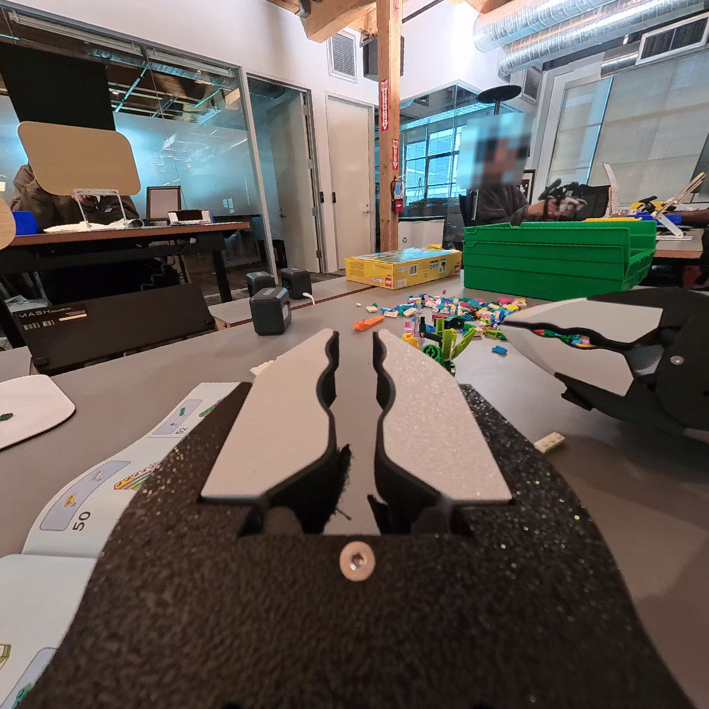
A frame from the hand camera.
| pixel column 680, row 108 depth (from camera) | 465.3 cm |
| pixel column 393, row 465 compared to pixel column 221, row 331, nearer | pixel column 393, row 465 |
| pixel column 187, row 268 depth from viewpoint | 361.2 cm |
| pixel column 28, row 305 z-depth | 214.2 cm |
